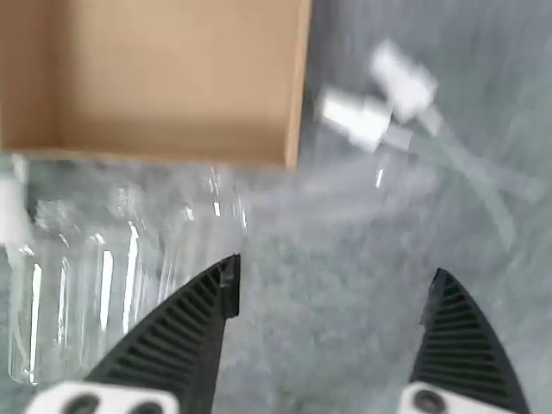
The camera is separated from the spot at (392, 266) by 255mm.
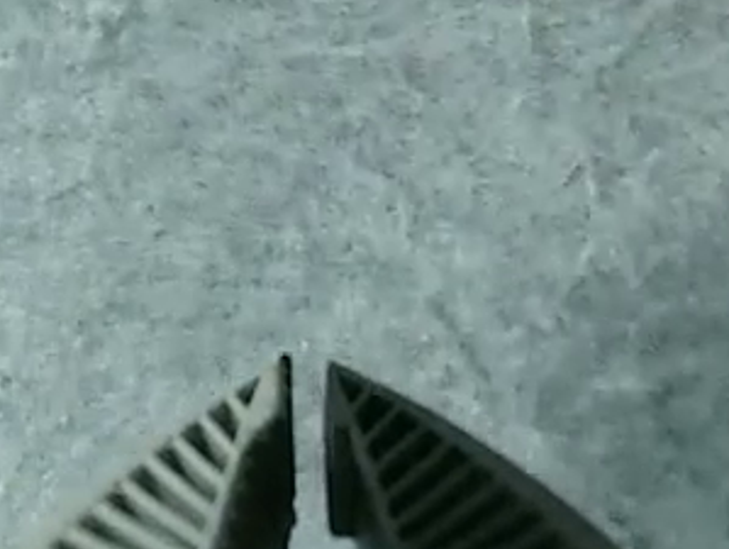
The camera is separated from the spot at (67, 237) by 233mm.
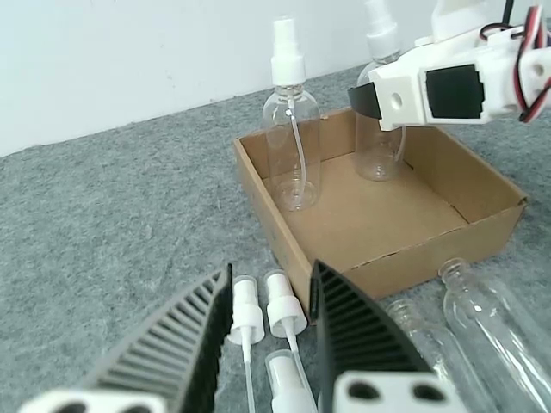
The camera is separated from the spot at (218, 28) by 394mm.
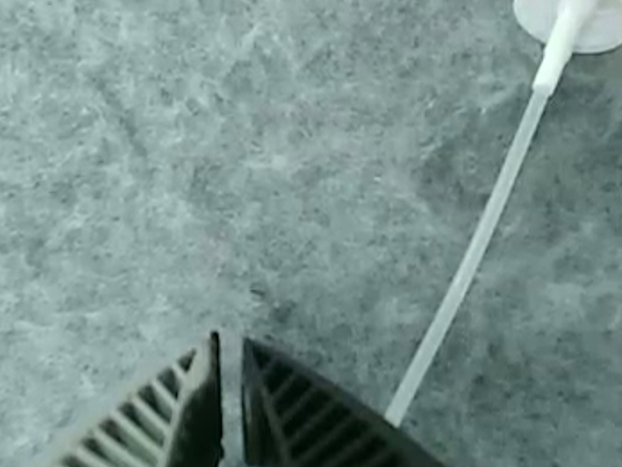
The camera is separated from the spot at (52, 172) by 159mm.
